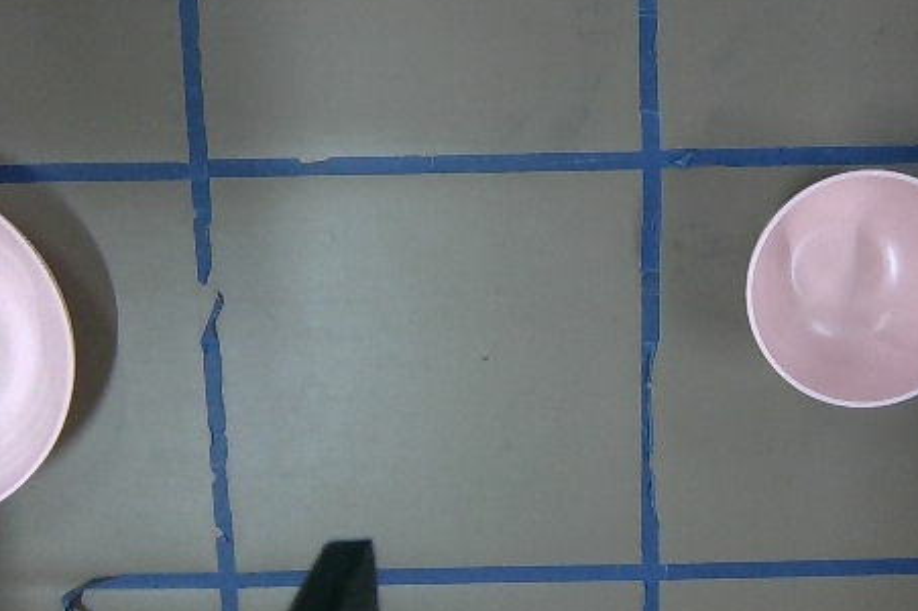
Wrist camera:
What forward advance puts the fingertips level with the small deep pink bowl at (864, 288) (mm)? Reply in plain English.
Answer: Around 362 mm forward.
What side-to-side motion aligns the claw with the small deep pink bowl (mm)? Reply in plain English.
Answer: Estimate: 137 mm to the right.
